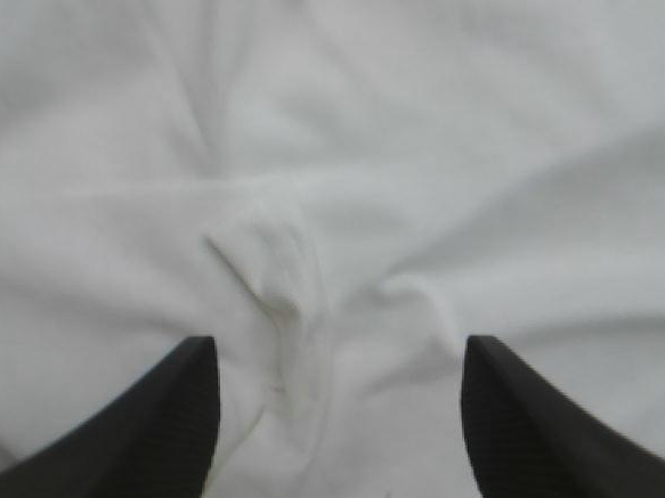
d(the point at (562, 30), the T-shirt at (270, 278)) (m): 0.132
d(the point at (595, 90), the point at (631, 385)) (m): 0.113
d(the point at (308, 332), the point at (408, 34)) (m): 0.106
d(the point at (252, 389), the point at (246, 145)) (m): 0.084
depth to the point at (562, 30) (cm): 19.3
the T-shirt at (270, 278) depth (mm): 192
